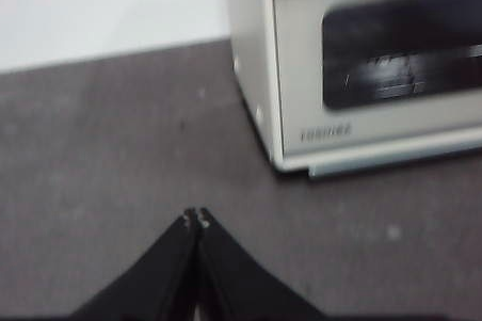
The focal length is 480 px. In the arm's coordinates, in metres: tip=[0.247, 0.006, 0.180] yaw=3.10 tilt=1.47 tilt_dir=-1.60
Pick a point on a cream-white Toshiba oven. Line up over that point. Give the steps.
Cream-white Toshiba oven: at (378, 9)
Where the gripper would land: below the image
Gap right in the image ≈ 0.127 m
Gap up in the image ≈ 0.241 m
Image right, in the arm's axes = (cos(yaw), sin(yaw)) = (cos(3.10), sin(3.10)) = (-0.999, 0.042)
Image up, in the arm's axes = (-sin(yaw), cos(yaw)) = (-0.042, -0.999)
Move = gap right × image right + gap up × image up = 0.127 × (-0.999, 0.042) + 0.241 × (-0.042, -0.999) = (-0.137, -0.235) m
Goal = tip + move = (0.247, 0.006) + (-0.137, -0.235) = (0.110, -0.229) m
Distance to move = √((-0.137)² + (-0.235)²) = 0.272 m
Already lined up (within 0.02 m)? 0.272 ≥ 0.02, so no
